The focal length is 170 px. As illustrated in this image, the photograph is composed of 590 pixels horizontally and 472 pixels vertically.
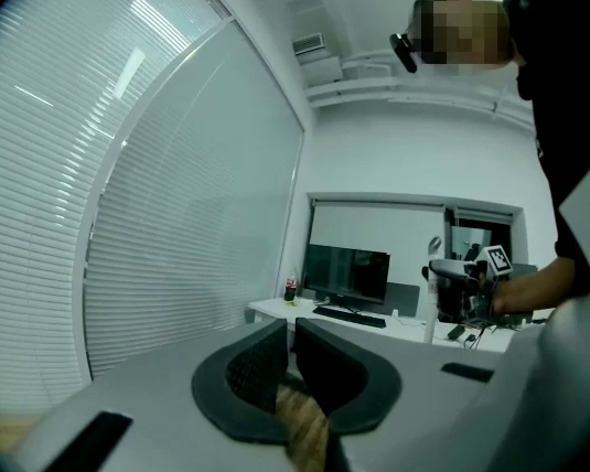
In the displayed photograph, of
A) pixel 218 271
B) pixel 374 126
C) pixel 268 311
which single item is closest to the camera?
pixel 218 271

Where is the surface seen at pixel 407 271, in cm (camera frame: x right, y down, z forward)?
(92.3, 28.7, 119.9)

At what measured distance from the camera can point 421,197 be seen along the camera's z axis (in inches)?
46.89

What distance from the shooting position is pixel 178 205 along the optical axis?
0.547m

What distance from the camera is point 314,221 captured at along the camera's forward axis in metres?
1.618

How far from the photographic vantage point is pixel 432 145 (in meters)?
1.183

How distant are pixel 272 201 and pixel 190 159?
0.622m

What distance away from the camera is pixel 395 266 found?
4.092 ft

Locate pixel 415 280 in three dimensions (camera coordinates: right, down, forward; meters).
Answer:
(0.979, 0.355, 1.158)

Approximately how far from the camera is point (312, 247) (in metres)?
1.258

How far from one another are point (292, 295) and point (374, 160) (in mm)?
1358

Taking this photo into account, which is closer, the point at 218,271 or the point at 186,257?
the point at 186,257

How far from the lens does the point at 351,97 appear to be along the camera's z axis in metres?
1.332

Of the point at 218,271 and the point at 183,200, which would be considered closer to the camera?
the point at 183,200

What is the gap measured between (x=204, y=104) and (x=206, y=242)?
2.023ft

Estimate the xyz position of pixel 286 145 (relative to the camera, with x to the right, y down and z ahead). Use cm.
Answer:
(-6.6, -70.6, 120.1)

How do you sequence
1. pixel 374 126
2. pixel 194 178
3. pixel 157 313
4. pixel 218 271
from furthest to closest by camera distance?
pixel 374 126
pixel 218 271
pixel 194 178
pixel 157 313

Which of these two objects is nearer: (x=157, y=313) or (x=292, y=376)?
(x=157, y=313)

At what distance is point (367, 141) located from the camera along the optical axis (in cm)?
143.9

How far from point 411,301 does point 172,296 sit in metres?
1.383

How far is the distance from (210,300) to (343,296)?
85.6 cm

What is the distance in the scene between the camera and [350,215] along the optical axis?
4.899 feet

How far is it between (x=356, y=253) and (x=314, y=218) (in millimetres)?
638
